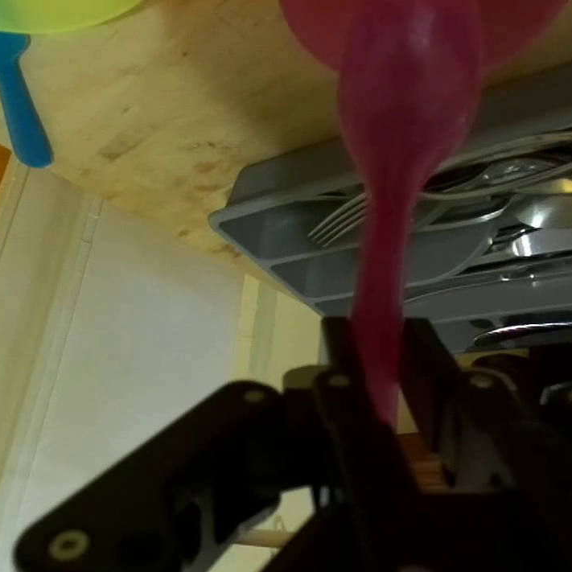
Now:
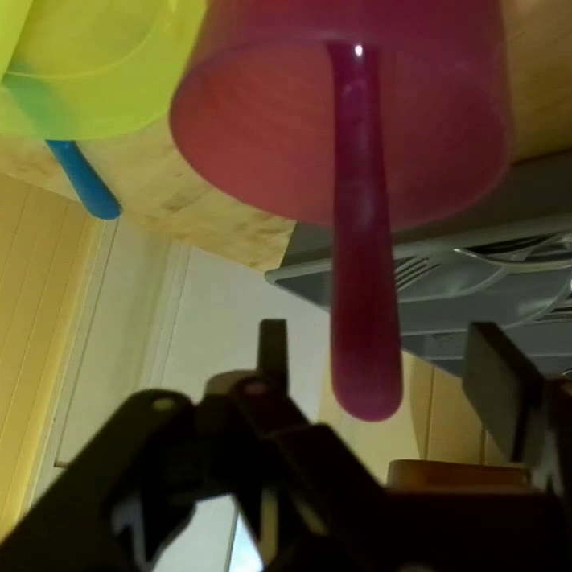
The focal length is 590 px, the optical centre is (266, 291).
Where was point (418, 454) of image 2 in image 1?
hidden
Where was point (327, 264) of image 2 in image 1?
[272, 199]
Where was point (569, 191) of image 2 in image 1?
[507, 113]
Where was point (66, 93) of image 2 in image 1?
out of view
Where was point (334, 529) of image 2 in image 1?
on the gripper
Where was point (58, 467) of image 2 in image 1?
out of view
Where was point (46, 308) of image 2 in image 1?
out of view
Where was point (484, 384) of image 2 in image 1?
on the gripper
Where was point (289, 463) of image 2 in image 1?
on the gripper
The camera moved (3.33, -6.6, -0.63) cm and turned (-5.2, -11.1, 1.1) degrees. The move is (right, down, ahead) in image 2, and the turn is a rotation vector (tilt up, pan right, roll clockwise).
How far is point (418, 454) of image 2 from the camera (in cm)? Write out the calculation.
Match in image 1: hidden, so can't triangulate
Depth by eye ~ 76.0 cm
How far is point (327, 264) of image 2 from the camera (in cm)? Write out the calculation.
Match in image 1: (272, 199)
Lens distortion: small
Corrected for the turn = (272, 199) rotated by (5.2, 11.1, -1.1) degrees = (387, 139)
Shift in y = 139 - 264 = -125 px
Pixels from centre = 139 - 291 = -152 px
Depth = (focal length * move down - pixels from centre * move ahead) / shift = (590 * (-6.6) - (-152) * (-0.63)) / (-125) = (-3894 - 95.76) / (-125) = -3989.76 / (-125) = 31.9 cm
